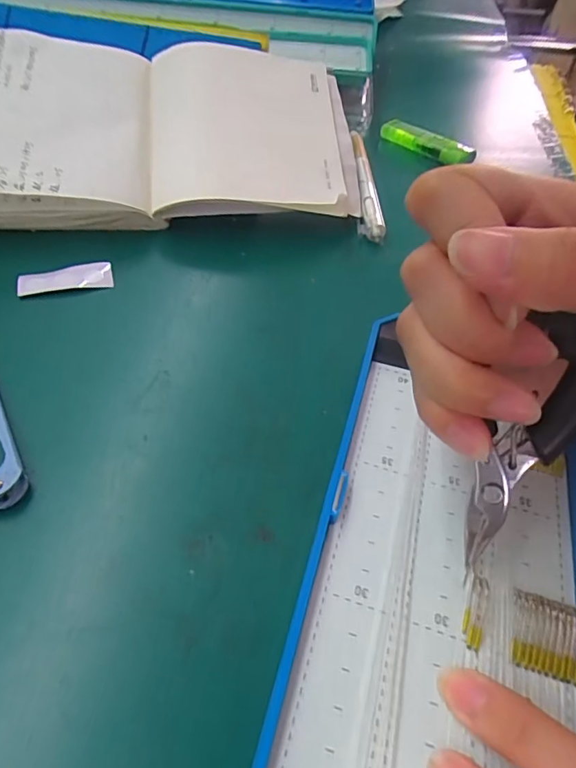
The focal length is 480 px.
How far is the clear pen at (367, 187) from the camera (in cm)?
31.9
